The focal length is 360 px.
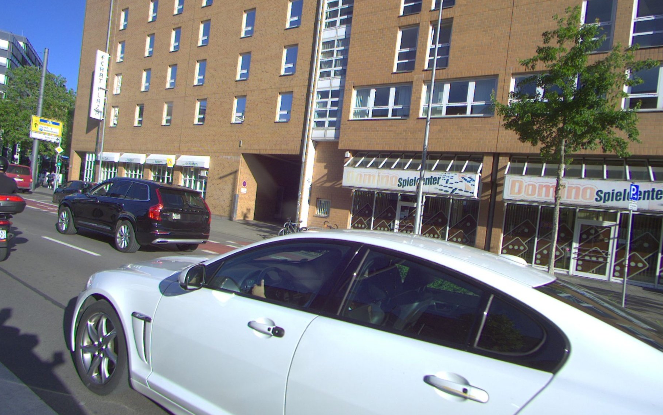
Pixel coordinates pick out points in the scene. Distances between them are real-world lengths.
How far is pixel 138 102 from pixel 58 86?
5714 cm

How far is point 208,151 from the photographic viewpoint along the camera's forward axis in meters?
25.4

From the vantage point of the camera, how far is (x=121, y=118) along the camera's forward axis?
31.6 m

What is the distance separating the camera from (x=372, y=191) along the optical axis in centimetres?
1948

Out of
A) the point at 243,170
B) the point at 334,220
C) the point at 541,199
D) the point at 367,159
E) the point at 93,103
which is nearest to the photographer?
the point at 541,199

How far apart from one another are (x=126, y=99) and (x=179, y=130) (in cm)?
824

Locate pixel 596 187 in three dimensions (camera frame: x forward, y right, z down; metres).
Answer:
(13.24, 9.74, -0.71)

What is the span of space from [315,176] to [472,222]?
9.08 meters

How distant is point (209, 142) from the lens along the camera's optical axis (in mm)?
25446

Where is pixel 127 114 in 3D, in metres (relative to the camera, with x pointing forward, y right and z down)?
(31.12, -17.32, -7.55)

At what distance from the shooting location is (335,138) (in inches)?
792

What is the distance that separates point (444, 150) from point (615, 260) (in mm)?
7881

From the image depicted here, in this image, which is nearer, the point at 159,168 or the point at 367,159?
the point at 367,159

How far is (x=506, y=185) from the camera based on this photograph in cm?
1484

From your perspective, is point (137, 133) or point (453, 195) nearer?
point (453, 195)

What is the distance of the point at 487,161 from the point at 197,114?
66.4ft

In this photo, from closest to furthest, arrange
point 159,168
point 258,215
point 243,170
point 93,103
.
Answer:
point 243,170 → point 258,215 → point 159,168 → point 93,103

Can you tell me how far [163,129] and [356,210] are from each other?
17.6 m

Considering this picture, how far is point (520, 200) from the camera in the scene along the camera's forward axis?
47.7 ft

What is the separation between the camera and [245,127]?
2363 cm

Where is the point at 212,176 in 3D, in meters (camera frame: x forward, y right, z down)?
(25.01, -8.14, -2.06)

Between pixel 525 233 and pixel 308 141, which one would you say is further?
pixel 308 141

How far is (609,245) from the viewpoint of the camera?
13.9 m
